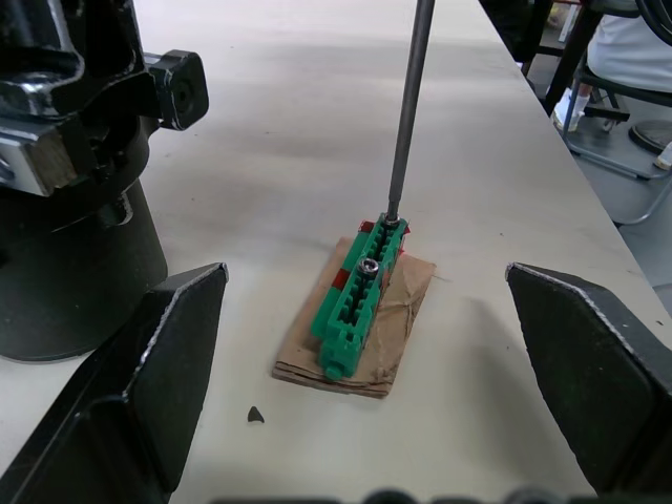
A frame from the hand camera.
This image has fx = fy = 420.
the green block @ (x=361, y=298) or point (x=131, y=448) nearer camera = Point (x=131, y=448)
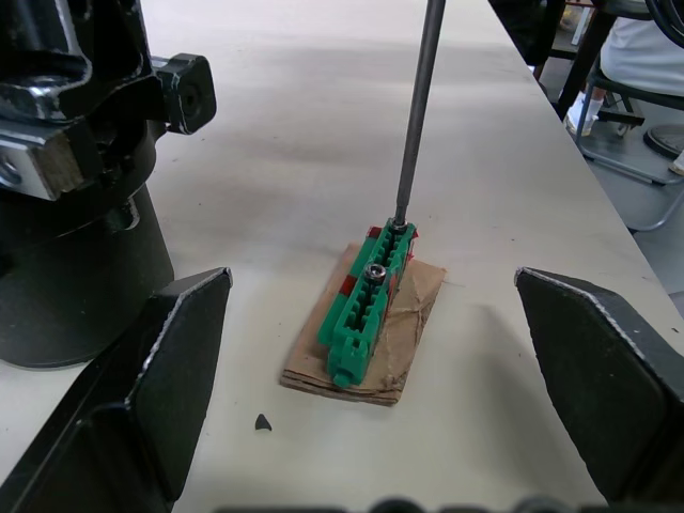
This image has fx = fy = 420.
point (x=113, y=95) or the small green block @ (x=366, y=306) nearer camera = Point (x=113, y=95)
